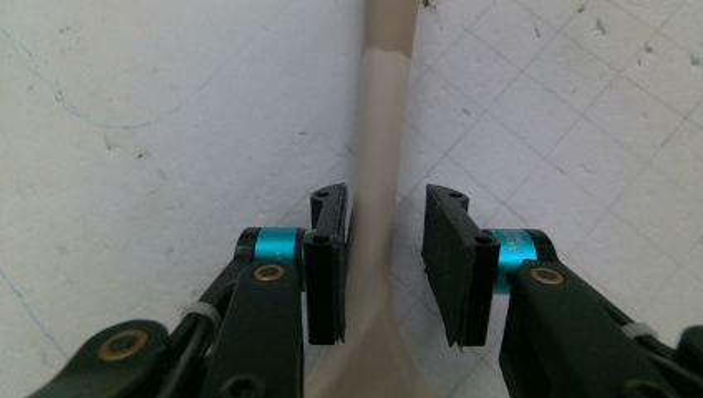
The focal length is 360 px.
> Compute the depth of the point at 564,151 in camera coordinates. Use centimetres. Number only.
11.3
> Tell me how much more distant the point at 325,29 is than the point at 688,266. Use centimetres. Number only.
2.8
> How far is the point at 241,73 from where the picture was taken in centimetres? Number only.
12.9
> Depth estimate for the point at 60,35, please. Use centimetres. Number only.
14.0
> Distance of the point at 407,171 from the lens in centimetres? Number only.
11.1
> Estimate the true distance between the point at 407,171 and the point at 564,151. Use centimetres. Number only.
5.0
